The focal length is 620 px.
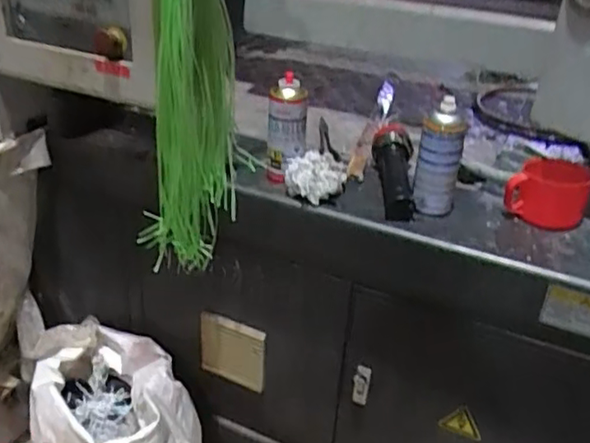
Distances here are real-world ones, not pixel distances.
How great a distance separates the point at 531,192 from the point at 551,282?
0.495 ft

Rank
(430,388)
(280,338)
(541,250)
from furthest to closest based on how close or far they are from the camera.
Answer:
(280,338)
(430,388)
(541,250)

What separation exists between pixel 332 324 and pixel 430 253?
287 mm

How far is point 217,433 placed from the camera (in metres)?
1.418

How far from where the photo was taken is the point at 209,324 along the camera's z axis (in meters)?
1.250

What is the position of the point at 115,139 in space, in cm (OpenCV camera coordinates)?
(-33.5, -15.3, 114.8)

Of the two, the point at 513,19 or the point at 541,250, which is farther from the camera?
the point at 513,19

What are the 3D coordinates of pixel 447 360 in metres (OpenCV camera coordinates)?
(0.256, 0.234, 1.057)

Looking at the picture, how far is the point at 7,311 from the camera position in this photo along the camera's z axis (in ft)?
4.518

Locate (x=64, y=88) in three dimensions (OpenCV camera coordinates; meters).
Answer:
(-0.387, -0.223, 1.031)

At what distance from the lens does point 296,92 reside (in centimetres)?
96.5

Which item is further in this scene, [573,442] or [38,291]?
[38,291]

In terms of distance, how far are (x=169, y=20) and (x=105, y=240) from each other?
0.471m

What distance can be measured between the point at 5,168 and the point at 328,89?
706mm

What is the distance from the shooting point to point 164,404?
121.0 centimetres

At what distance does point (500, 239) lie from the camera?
3.028 feet

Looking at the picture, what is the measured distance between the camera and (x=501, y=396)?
1.055 metres

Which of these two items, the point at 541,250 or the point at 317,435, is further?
the point at 317,435

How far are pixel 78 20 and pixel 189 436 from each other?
0.802 meters

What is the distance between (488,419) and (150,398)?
612 mm

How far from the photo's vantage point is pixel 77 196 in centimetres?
126.3

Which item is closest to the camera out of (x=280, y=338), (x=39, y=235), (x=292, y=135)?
(x=292, y=135)

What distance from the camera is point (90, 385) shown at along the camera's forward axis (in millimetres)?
1378
